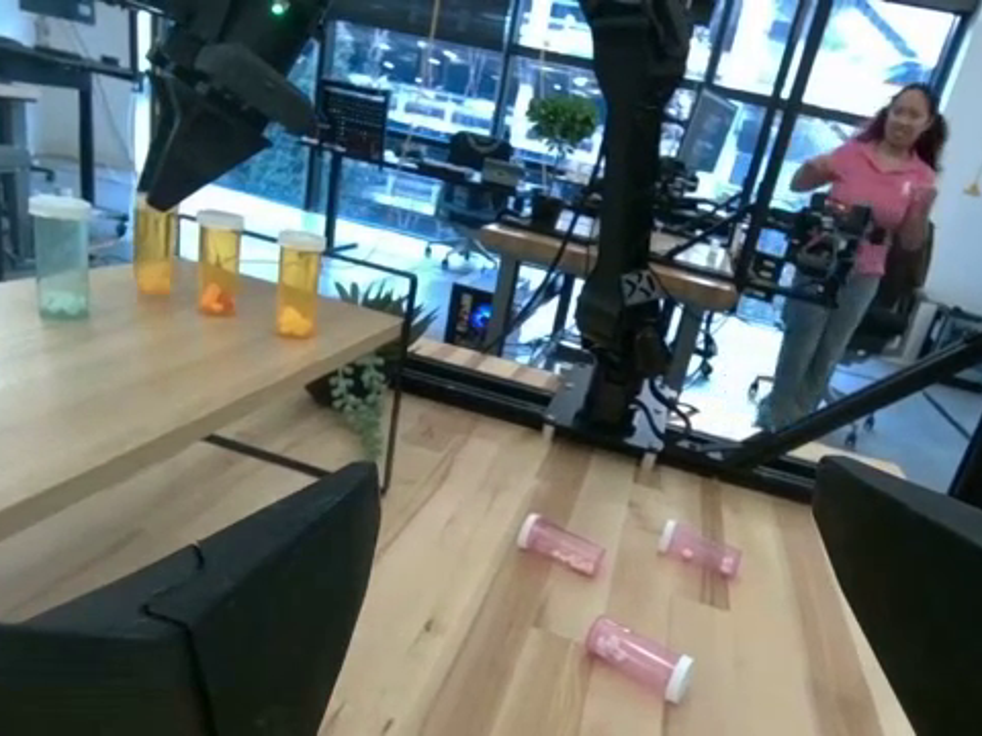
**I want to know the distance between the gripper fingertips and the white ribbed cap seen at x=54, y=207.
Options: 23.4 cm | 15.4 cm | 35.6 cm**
35.6 cm

